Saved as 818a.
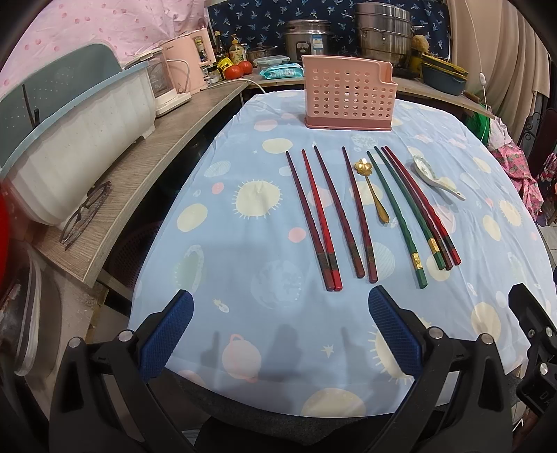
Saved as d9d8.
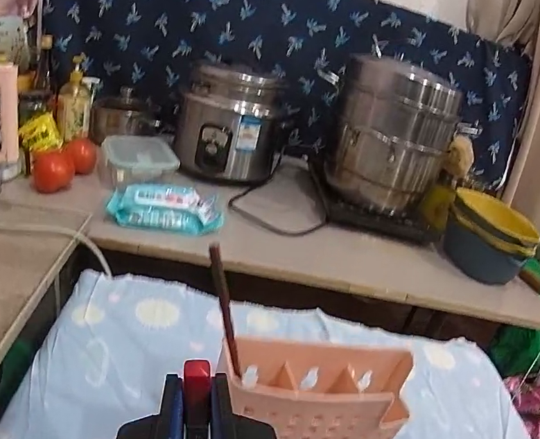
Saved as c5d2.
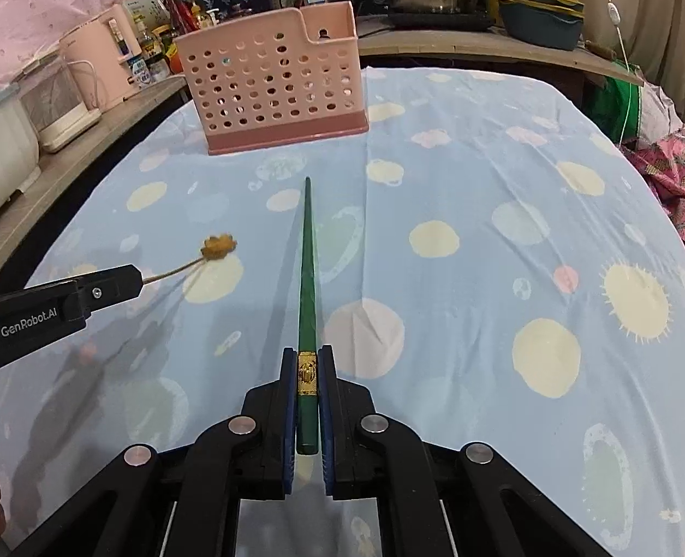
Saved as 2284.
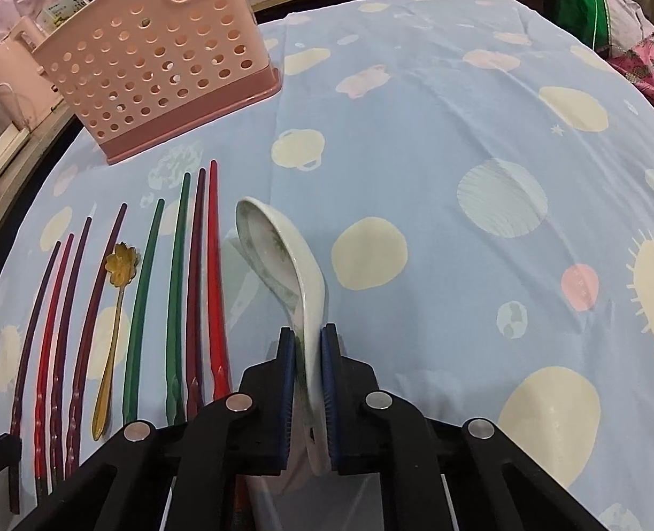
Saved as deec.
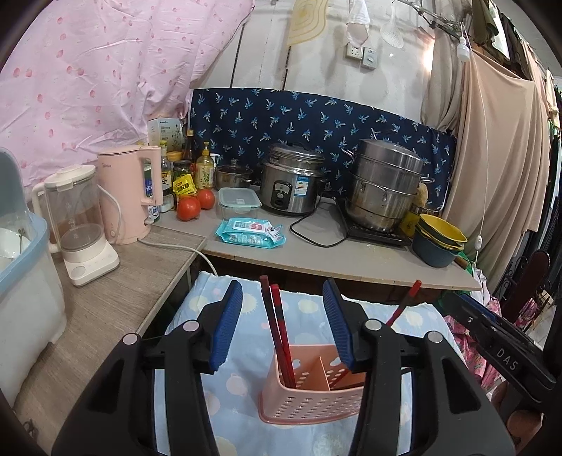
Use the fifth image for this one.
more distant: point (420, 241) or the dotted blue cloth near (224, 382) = Point (420, 241)
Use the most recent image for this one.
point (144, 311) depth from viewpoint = 0.311 m
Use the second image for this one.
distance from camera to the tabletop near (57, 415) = 0.350 m
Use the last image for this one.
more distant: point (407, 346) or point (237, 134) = Point (237, 134)
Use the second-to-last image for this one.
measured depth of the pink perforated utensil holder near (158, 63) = 0.197 m
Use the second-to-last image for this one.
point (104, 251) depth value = 0.198 m
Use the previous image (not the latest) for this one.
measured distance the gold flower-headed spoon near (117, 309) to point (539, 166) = 0.248 m
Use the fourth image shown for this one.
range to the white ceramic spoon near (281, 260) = 0.145 m
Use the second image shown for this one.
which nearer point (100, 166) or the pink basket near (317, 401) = The pink basket near (317, 401)
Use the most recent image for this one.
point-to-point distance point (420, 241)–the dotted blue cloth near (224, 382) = 0.790 m
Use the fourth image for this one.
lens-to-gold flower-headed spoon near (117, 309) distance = 0.167 m
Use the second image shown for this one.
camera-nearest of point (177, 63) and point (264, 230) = Point (264, 230)
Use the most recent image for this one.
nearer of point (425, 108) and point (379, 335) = Point (379, 335)
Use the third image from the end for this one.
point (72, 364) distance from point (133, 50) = 0.735 m
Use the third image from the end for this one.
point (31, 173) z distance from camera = 0.369 m
